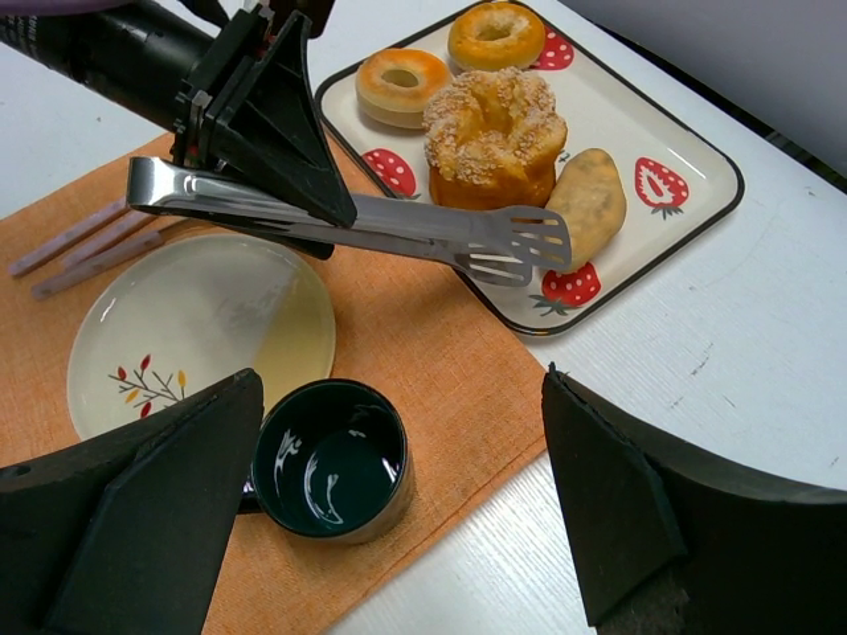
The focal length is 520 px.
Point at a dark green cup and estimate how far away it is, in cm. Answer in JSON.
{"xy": [328, 458], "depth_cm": 35.6}
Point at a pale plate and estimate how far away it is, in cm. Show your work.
Location: (200, 332)
Edge pixels: (72, 349), (330, 306)
Size in pixels = sqrt((330 - 72)**2 + (349 - 306)**2) = 262 px
Physical size ~ 20.5 cm
Depth = focal length * physical size / size in pixels = 520 * 20.5 / 262 = 40.7 cm
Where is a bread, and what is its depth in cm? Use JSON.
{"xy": [585, 199], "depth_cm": 40.7}
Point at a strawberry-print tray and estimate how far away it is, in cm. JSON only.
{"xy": [688, 151], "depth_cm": 47.2}
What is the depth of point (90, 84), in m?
0.264
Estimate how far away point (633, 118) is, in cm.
49.4
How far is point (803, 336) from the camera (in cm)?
39.3
